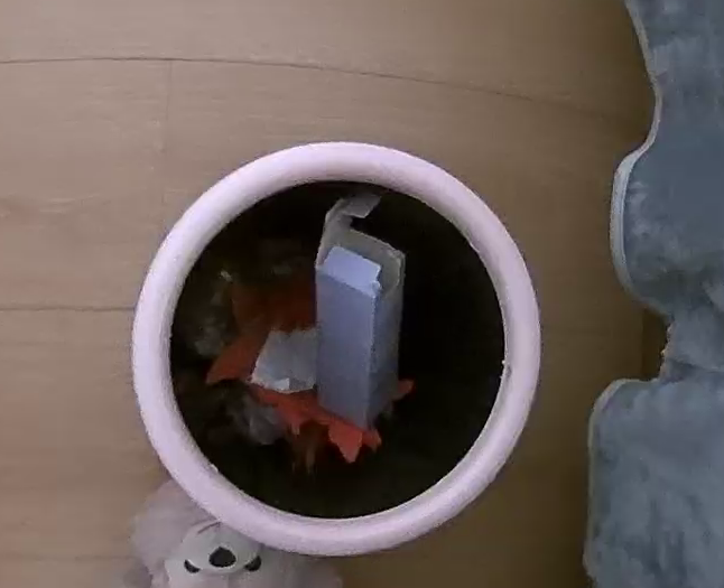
### How distant is the spot at <2, 446> from the spot at <579, 111>?
A) 20.7 inches
B) 39.0 inches
A

### What depth does the camera see the spot at <26, 53> at?
A) 31.1 inches
B) 5.7 inches
C) 10.0 inches
D) 17.6 inches
D

### What's the as-the-crow-flies distance from the spot at <717, 198> to the spot at <26, 53>?
A) 18.6 inches
B) 36.3 inches
C) 9.6 inches
D) 70.8 inches
A

### Please report the distance between the lens and the spot at <630, 511>.
A) 16.5 inches
B) 9.8 inches
A

